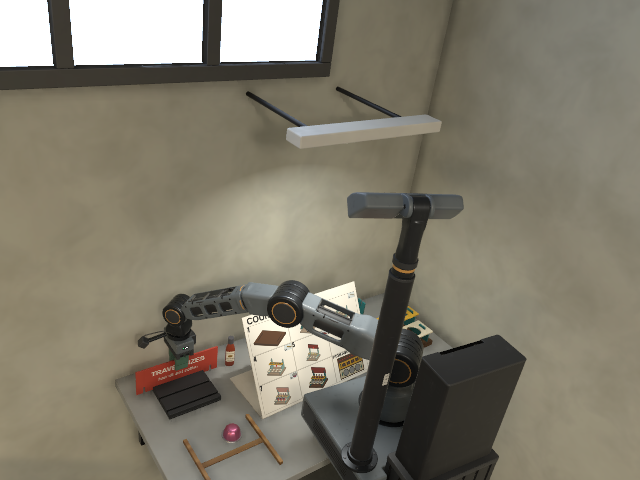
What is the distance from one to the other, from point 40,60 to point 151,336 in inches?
33.55

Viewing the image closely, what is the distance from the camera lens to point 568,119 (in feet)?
5.12

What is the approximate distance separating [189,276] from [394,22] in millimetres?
968

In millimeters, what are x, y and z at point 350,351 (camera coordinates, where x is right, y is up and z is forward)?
(77, -282, 1455)

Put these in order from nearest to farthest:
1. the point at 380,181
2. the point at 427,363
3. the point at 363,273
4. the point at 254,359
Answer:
the point at 427,363, the point at 254,359, the point at 380,181, the point at 363,273

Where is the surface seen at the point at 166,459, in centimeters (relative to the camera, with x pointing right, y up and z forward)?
(-40.0, -57.2, 149.8)

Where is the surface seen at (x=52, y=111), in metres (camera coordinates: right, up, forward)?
(-0.589, 0.283, 1.266)

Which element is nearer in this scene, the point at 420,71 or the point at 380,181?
the point at 420,71

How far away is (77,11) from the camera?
1.20 meters

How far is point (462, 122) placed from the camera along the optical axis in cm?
185.8

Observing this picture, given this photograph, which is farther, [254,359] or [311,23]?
[254,359]

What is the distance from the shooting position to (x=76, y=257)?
1.46m

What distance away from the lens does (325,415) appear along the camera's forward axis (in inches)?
58.73

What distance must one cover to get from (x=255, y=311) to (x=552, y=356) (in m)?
0.93

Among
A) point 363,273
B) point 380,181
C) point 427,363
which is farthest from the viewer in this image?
point 363,273

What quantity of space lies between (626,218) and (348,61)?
34.17 inches

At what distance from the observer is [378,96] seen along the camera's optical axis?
1804 millimetres

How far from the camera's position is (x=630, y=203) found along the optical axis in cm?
146.9

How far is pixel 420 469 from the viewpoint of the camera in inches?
49.76

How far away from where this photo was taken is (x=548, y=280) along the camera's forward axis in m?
1.71

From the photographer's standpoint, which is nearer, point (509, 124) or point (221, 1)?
point (221, 1)

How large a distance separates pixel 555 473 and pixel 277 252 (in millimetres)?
1130

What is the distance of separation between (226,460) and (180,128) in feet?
2.87
